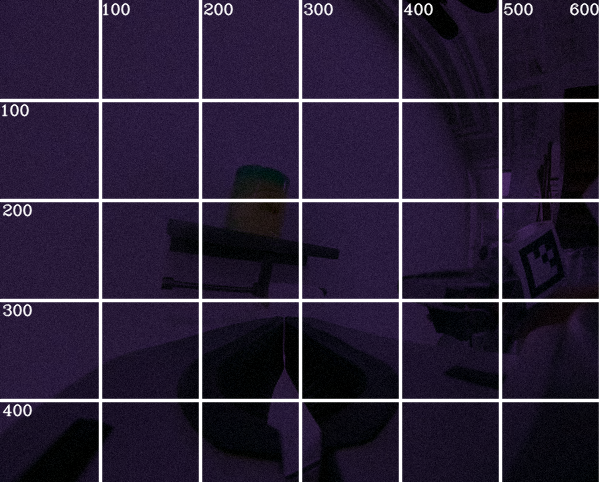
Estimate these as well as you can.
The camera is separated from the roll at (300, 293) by 11.7in.
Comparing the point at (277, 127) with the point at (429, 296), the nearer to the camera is the point at (429, 296).
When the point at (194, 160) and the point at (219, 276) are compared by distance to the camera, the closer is the point at (194, 160).
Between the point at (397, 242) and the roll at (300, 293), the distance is 20.9in.
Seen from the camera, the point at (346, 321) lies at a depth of 20.7in.
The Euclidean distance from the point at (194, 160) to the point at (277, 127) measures 7.4in.
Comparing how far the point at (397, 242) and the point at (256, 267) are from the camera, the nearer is the point at (256, 267).
